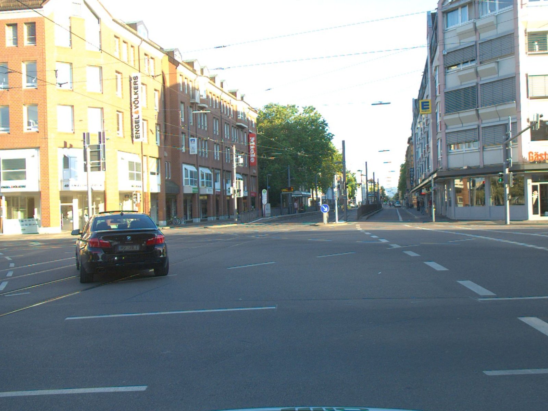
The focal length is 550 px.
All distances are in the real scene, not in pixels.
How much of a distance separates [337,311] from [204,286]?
3.83 m

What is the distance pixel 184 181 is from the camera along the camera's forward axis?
62.3 m

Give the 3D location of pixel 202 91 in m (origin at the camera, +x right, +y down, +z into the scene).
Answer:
(-8.75, -13.24, 67.76)

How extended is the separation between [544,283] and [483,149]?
3322 centimetres

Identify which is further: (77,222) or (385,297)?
(77,222)

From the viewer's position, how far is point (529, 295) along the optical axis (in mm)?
8638

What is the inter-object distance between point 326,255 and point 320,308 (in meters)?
8.01

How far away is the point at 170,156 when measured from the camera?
200 ft

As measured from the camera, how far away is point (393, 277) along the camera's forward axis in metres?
11.1

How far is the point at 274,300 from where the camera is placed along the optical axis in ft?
29.8

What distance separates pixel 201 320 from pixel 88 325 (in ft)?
5.06

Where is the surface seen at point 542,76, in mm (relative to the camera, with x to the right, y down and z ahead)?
(18719, -8569, 37827)

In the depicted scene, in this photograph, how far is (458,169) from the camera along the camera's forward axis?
4242 cm

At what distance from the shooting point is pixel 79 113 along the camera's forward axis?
45.5 metres

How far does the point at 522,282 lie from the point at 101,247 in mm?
8000

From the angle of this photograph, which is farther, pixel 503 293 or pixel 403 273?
pixel 403 273

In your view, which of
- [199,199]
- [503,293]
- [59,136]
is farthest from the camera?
[199,199]

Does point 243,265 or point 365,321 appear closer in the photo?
point 365,321

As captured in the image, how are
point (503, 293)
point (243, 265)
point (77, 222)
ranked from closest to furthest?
point (503, 293), point (243, 265), point (77, 222)

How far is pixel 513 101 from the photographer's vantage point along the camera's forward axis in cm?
3830

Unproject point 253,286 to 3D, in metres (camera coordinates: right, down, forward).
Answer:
(-0.39, 1.52, 10.86)

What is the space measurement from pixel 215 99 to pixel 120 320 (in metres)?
68.3

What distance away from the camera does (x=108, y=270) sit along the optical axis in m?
11.1
